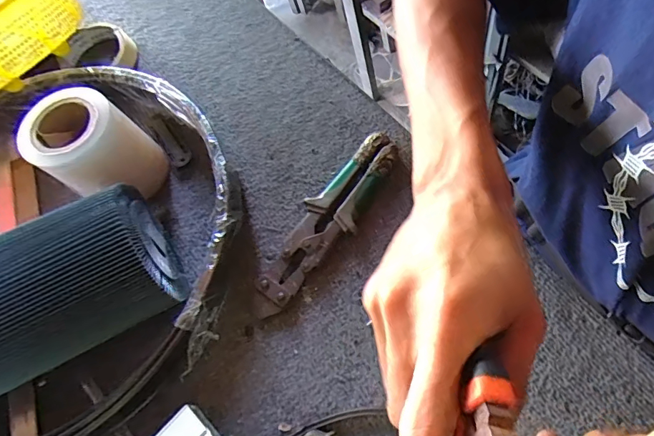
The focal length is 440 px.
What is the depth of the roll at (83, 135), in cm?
41.9
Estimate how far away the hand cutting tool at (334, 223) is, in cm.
41.9
